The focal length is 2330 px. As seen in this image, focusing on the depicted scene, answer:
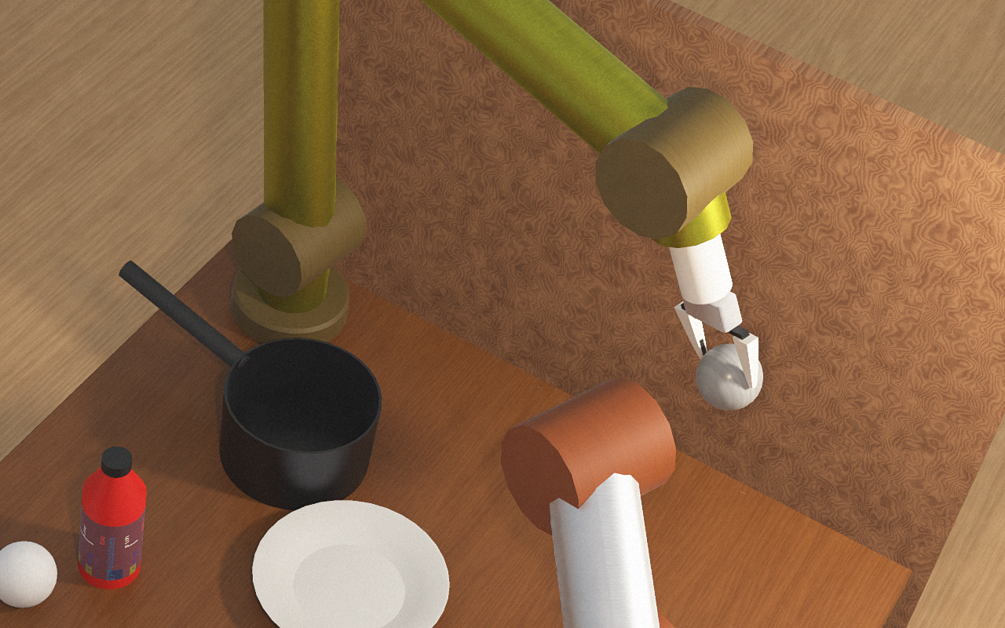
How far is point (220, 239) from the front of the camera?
3733 mm

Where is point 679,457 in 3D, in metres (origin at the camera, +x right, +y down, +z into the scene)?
(0.202, 0.163, 2.658)

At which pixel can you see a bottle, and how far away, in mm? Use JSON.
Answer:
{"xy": [112, 522], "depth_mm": 2321}

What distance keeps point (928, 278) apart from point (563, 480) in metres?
0.700

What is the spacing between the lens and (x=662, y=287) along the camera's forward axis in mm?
2752

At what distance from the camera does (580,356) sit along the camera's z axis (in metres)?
2.886

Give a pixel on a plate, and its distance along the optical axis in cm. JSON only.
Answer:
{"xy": [349, 569], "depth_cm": 246.0}

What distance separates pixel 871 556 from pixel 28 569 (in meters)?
0.925

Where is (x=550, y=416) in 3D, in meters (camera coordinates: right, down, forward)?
(0.042, 0.090, 2.043)

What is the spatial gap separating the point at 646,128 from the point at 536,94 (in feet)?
0.417

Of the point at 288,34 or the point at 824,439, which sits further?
the point at 824,439

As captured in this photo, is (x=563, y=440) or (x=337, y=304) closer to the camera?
(x=563, y=440)

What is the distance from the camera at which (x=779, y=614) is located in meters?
2.517

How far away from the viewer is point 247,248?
2.616m

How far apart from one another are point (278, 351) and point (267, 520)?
0.192 metres

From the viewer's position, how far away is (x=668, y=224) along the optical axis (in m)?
2.151

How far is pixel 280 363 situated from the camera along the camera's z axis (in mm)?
2578

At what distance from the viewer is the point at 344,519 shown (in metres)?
2.492

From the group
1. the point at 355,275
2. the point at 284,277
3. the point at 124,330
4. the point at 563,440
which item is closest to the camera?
the point at 563,440
